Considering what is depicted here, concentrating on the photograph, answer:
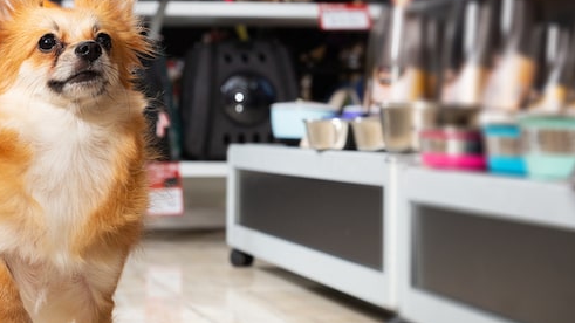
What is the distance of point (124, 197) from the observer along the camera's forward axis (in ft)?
5.98

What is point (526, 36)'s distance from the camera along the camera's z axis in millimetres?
1160

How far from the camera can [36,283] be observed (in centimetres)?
181

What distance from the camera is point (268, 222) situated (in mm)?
3466

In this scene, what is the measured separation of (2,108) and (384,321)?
4.31ft

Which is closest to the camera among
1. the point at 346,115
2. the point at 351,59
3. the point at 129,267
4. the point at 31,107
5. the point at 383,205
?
the point at 31,107

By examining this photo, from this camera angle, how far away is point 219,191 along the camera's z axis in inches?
235

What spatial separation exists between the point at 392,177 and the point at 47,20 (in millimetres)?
903

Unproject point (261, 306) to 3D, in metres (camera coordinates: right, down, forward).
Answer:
(-0.07, 0.41, 3.01)

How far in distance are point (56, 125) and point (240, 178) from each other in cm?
200

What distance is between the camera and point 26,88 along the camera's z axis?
182cm

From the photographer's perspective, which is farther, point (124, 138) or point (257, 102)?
point (257, 102)

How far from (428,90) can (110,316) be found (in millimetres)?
766

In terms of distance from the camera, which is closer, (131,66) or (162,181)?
(131,66)

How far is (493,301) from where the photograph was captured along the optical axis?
76.3 inches

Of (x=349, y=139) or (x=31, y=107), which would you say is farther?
(x=349, y=139)

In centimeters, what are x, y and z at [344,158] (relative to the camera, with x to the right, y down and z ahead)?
(15, -1, 270)

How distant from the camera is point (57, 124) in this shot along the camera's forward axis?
1.80 metres

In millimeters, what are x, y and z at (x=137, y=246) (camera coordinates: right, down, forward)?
(-278, 157, 1963)

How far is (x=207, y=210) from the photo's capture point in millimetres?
6044

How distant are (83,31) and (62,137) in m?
0.20

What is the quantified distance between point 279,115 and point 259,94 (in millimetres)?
918

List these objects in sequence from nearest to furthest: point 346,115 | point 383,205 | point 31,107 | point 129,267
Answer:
point 31,107 → point 383,205 → point 346,115 → point 129,267
